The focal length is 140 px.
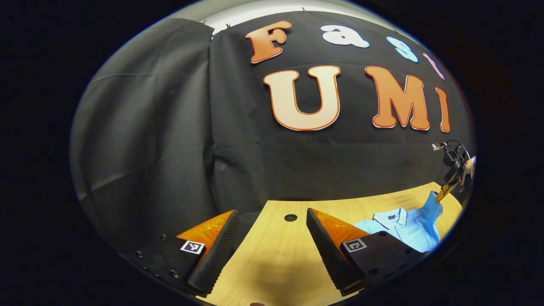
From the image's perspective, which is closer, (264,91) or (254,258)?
(254,258)

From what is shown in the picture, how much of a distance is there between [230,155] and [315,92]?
1.655 feet

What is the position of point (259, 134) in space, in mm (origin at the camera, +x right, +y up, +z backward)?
(-66, 117, -640)

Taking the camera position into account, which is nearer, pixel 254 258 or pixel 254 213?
pixel 254 258

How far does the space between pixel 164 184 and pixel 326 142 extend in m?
0.691

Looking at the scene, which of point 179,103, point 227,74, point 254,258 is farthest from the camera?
point 227,74

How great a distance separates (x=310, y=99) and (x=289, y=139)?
8.78 inches

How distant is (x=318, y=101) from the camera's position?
507mm

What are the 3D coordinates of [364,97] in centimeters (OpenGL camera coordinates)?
(37.1, 27.3, -41.3)

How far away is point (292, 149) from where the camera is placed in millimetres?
607

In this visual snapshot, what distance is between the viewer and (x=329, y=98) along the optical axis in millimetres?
481

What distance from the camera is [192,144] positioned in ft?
1.644

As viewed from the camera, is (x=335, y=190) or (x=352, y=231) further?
(x=335, y=190)

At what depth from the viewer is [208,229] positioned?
9.4 centimetres

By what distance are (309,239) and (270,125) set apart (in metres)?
0.556

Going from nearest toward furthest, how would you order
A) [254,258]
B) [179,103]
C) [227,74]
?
[254,258] → [179,103] → [227,74]

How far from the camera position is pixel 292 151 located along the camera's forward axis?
2.000 ft

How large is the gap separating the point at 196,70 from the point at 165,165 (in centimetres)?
53.4

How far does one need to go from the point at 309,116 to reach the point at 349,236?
54.1 cm

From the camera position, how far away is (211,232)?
8.9cm

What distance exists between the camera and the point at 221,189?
0.634 metres

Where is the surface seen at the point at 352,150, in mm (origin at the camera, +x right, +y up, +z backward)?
(337, 29, -507)

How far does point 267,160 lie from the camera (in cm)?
65.2
